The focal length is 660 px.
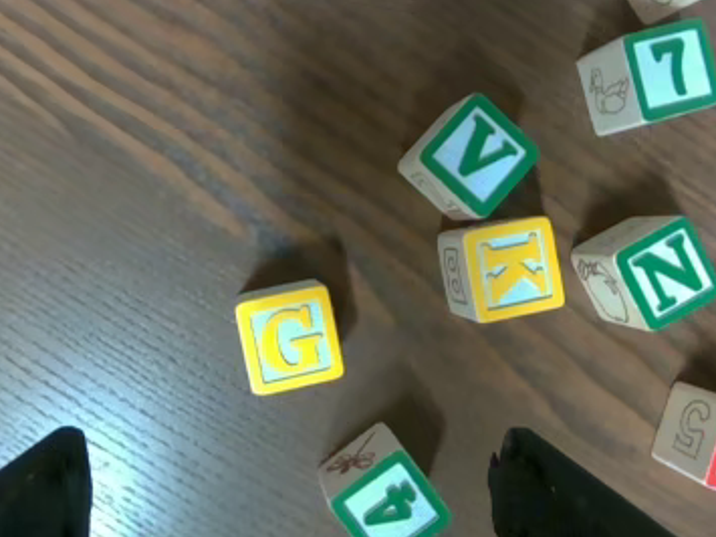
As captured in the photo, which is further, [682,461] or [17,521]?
[682,461]

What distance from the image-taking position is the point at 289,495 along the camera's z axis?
9.46 inches

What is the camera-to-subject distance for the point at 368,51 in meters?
0.238

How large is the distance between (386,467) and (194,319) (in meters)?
0.082

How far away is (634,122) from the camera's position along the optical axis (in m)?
0.228

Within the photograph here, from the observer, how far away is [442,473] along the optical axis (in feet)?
0.819

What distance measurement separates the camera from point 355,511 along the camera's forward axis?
0.702 feet

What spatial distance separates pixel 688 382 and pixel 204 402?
7.18 inches

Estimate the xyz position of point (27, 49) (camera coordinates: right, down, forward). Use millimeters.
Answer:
(-117, -77, 217)

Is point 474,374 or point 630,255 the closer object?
point 630,255

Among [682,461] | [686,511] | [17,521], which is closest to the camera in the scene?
[17,521]

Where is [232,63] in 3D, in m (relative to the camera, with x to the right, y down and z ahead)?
(-0.045, -0.074, 0.229)

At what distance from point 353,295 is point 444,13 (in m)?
0.109

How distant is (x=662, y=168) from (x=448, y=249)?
9.3 cm

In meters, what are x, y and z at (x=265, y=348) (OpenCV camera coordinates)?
(-0.030, 0.025, 0.206)

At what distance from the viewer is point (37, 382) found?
22.3 centimetres

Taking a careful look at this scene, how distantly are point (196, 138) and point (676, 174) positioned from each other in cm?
18.1

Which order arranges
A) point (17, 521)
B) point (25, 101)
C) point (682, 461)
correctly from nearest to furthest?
point (17, 521)
point (25, 101)
point (682, 461)

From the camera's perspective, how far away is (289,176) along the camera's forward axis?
0.235 metres

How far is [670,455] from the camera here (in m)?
0.253

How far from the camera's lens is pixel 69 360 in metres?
0.224

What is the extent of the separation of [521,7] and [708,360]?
0.497ft
